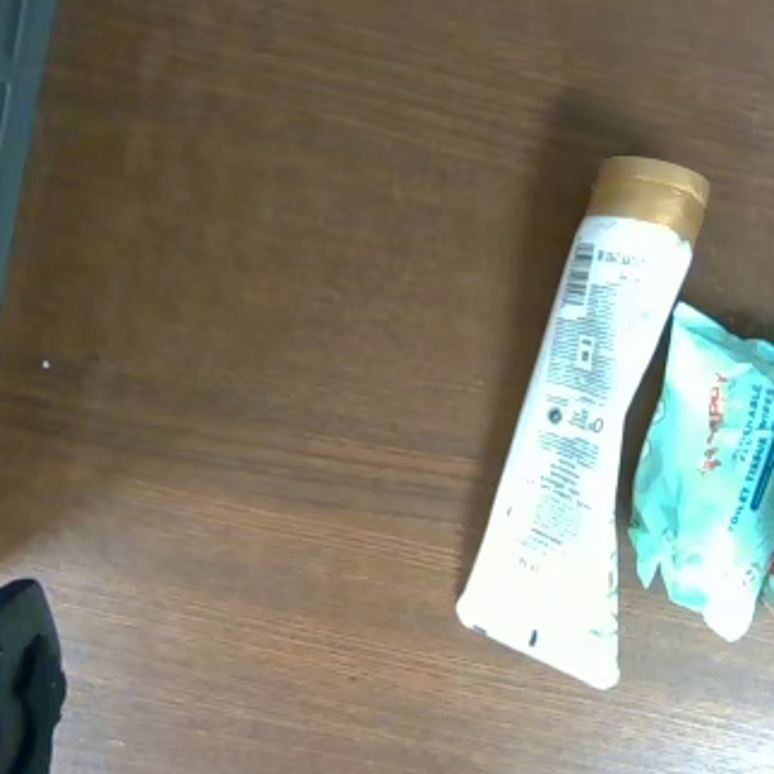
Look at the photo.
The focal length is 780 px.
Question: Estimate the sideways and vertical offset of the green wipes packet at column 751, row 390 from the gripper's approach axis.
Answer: Move the gripper 125 millimeters to the right and 86 millimeters down.

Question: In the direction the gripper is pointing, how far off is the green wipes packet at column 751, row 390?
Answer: Around 209 millimeters forward.

